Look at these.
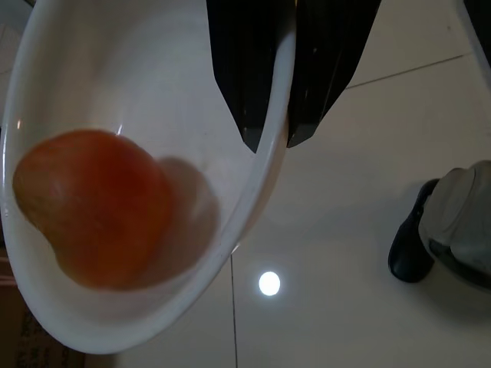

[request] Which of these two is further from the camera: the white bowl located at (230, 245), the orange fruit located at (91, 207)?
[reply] The orange fruit.
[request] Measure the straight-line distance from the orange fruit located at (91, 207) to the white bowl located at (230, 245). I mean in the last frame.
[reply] 6.4 cm.
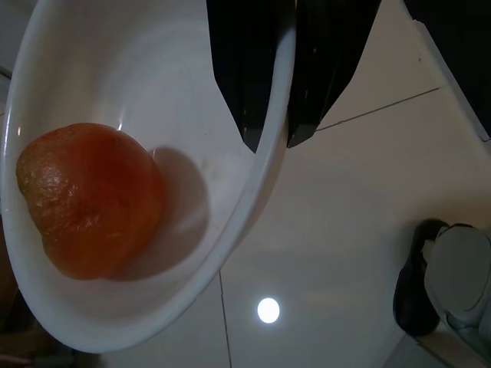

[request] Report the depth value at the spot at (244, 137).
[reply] 8.1 cm.
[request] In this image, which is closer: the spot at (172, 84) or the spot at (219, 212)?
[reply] The spot at (219, 212).
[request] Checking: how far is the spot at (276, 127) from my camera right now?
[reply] 6.8 cm.
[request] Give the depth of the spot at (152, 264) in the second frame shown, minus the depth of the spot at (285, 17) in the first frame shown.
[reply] 7.7 cm.
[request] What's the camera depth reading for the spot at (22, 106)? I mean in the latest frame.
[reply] 16.6 cm.
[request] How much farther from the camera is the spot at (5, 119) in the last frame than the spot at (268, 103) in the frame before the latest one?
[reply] 8.3 cm.
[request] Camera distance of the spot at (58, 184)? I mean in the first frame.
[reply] 10.7 cm.
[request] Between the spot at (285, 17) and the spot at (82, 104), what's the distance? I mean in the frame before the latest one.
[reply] 14.6 cm.
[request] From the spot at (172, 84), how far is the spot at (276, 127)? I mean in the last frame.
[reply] 10.3 cm.
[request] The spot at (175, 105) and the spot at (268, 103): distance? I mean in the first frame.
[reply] 8.4 cm.
